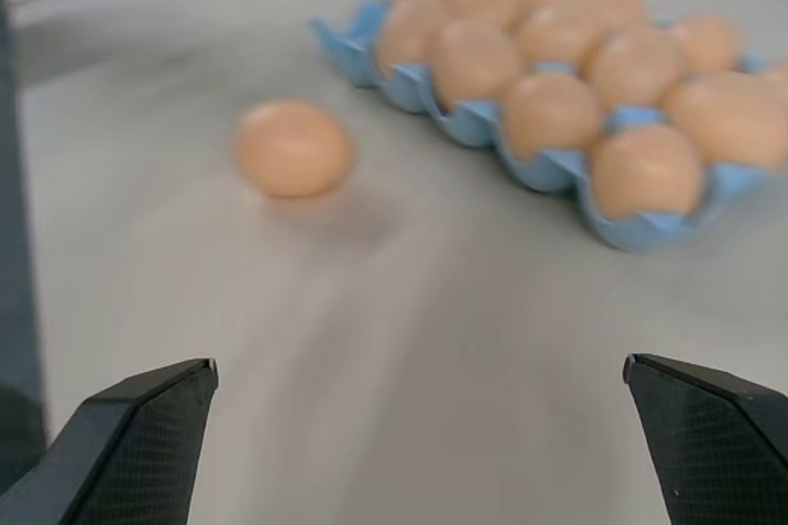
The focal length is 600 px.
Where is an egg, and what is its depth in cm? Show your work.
Location: (649, 169)
Edge pixels: (592, 176), (703, 165)
Size in pixels = √((703 - 592)² + (176 - 165)²) = 112 px
Actual size ≈ 4.1 cm
Distance from the camera = focal length · actual size / size in pixels = 600 · 4.1 / 112 = 22.0 cm
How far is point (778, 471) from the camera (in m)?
0.065
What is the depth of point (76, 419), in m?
0.071
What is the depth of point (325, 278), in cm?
23.2
